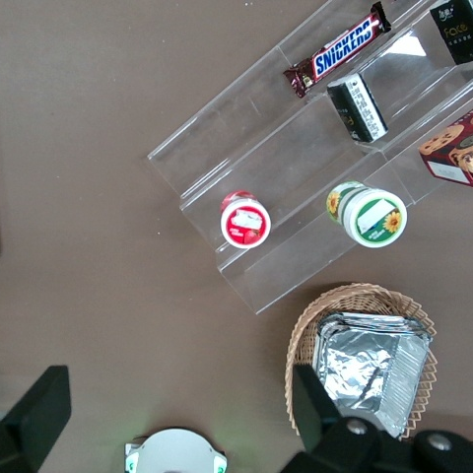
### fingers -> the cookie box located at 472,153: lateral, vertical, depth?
right by 24.9 cm, up by 10.4 cm and forward by 20.1 cm

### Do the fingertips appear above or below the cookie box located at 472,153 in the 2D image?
below

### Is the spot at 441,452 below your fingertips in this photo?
yes

